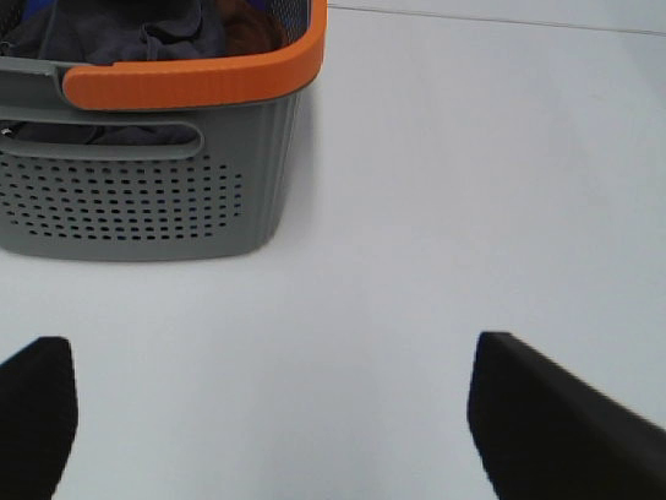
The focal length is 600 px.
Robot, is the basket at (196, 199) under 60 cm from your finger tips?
yes
